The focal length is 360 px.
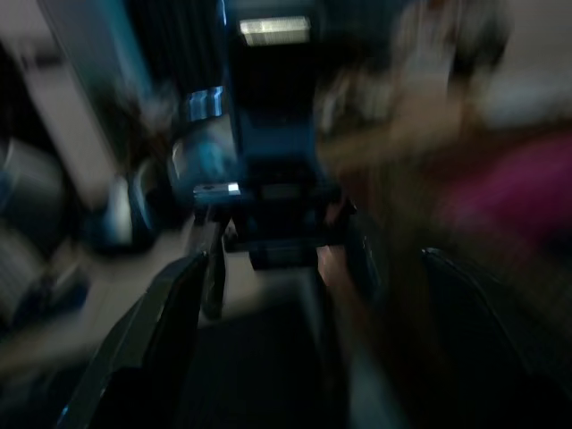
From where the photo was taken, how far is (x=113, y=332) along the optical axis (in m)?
0.071

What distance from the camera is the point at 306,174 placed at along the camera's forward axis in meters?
0.189

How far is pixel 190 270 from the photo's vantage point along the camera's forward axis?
0.093m

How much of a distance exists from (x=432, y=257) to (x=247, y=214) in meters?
0.108

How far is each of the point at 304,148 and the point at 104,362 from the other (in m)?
0.144

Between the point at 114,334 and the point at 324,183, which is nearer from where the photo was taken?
the point at 114,334

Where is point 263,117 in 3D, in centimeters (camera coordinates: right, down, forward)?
(-1.3, -4.4, 17.9)

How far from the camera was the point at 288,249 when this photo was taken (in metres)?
0.200

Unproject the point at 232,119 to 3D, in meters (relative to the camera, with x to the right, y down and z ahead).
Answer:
(-0.028, -0.043, 0.180)

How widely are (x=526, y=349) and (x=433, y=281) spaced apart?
1.33 inches

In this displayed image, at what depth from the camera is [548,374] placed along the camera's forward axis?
6.3 centimetres

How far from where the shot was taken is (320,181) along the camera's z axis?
189mm

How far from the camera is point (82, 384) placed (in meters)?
0.063

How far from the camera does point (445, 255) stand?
0.100m

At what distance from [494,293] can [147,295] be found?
0.078m

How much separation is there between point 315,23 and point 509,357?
136 millimetres

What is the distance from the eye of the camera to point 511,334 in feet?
0.233

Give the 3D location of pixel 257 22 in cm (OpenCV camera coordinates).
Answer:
(-1.3, -7.6, 14.9)

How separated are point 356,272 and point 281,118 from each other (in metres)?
0.083
